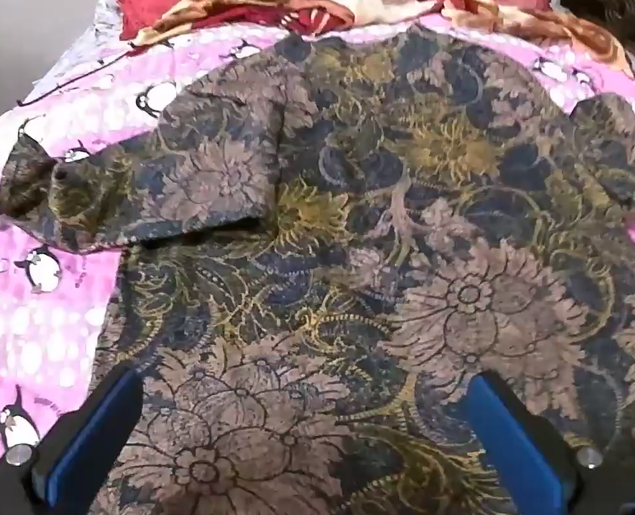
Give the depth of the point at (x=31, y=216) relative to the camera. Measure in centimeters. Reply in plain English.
The distance between the lens and the point at (x=31, y=216) is 28.1 centimeters.
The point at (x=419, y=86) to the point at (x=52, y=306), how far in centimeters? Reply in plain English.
The straight-line distance between the point at (x=419, y=86) and the point at (x=52, y=306) is 38.0 centimeters.
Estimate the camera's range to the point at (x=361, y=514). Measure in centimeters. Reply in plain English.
The z-distance from the camera to the point at (x=361, y=514) is 16.5 centimeters.
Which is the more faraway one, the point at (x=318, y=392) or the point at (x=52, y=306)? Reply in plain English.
Between the point at (x=318, y=392) and the point at (x=52, y=306), the greater distance from the camera belongs to the point at (x=52, y=306).
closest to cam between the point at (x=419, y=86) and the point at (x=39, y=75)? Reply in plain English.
Looking at the point at (x=419, y=86) and the point at (x=39, y=75), what sits nearer the lens is the point at (x=419, y=86).
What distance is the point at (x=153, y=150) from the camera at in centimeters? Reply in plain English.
From the lens, the point at (x=153, y=150) is about 31.9 centimeters away.
